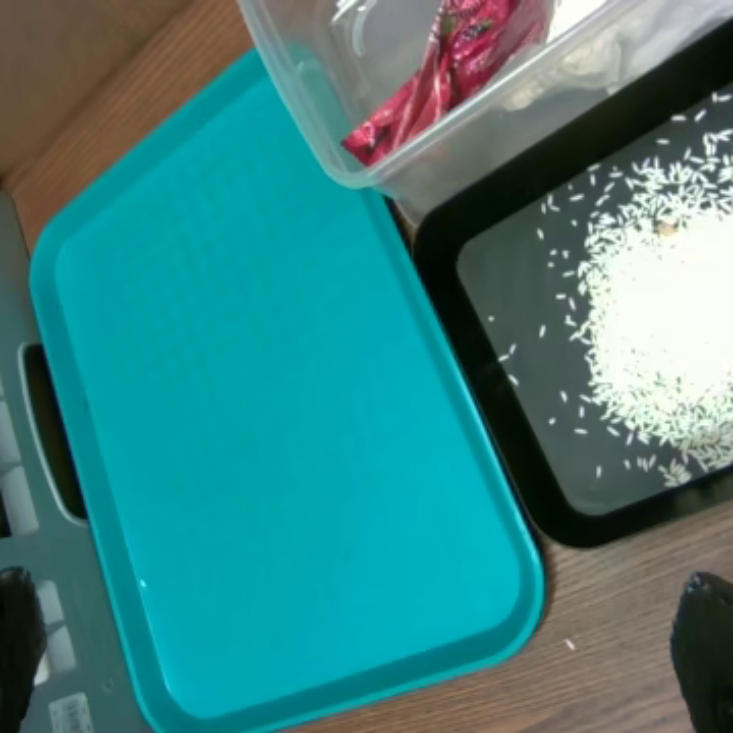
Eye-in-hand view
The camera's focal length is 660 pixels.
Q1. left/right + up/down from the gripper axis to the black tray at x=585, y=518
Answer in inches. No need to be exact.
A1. Aligning the claw with the black tray at x=585, y=518 in the gripper's frame takes 5 in right and 6 in down.

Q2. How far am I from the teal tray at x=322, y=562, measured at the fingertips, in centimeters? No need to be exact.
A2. The teal tray at x=322, y=562 is located 33 cm from the end effector's fingertips.

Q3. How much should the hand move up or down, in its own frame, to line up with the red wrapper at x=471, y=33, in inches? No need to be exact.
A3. In the gripper frame, the vertical correction needed to align with the red wrapper at x=471, y=33 is 3 in up.

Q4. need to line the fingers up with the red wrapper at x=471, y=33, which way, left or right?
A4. To reach the red wrapper at x=471, y=33, the hand has to go right.

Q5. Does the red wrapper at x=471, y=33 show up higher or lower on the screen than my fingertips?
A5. The red wrapper at x=471, y=33 is higher in the frame.

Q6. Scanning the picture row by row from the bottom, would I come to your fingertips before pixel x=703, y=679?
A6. No.

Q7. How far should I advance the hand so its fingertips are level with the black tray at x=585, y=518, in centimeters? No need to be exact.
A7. Along where the gripper points, the separation between its tips and the black tray at x=585, y=518 is 20 cm.

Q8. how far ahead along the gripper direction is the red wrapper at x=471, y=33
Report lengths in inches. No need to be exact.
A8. The forward distance from the fingertips along the approach axis to the red wrapper at x=471, y=33 is 11 in.

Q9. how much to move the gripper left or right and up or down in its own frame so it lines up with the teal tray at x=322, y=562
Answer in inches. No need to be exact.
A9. The sideways and vertical offset from the gripper's axis to the teal tray at x=322, y=562 is 1 in left and 8 in down.

